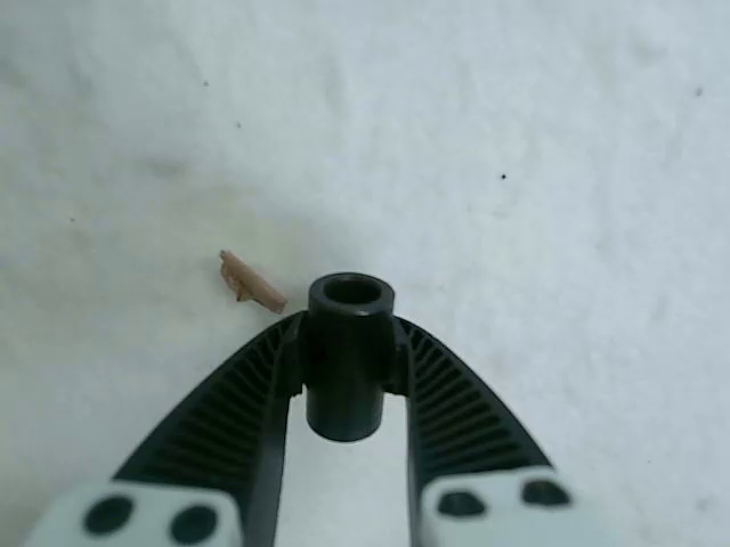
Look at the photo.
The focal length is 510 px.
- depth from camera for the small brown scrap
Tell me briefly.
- Maybe 13.9 cm.
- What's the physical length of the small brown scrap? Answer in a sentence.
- I'd say 2.1 cm.
